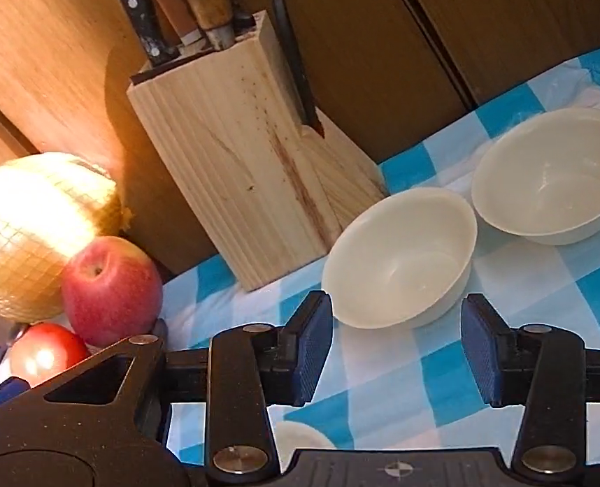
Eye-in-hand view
- From this vantage point, how far off is pixel (380, 435)?
1) 5.6 in 2) 12.2 in
- 2
- So is pixel (207, 94) further from the camera than 30 in, would you say?
1) No 2) Yes
- 1
- Depth to pixel (391, 403), please.
1) 4.8 in 2) 12.6 in 3) 20.6 in 4) 7.7 in
- 2
- How much distance separates the camera from pixel (426, 225)?
1) 6.7 in 2) 20.8 in 3) 9.7 in 4) 14.2 in
- 4
